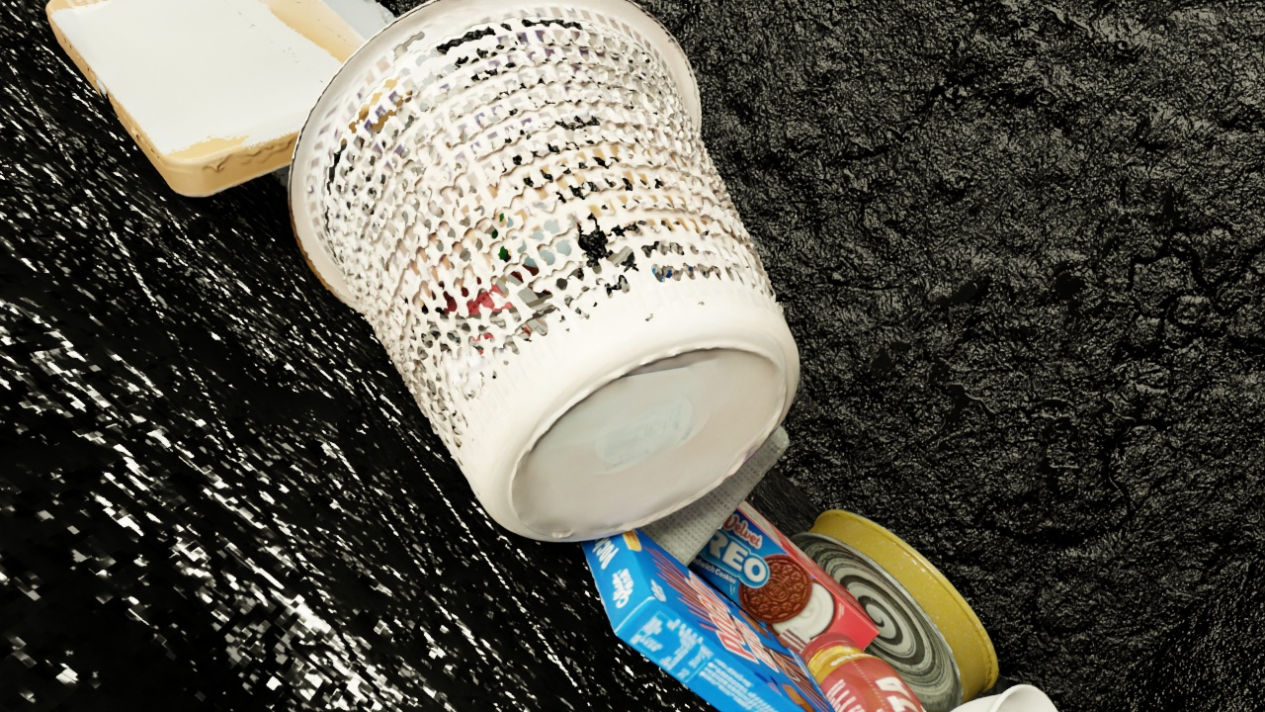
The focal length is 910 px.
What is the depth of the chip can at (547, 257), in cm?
90.9
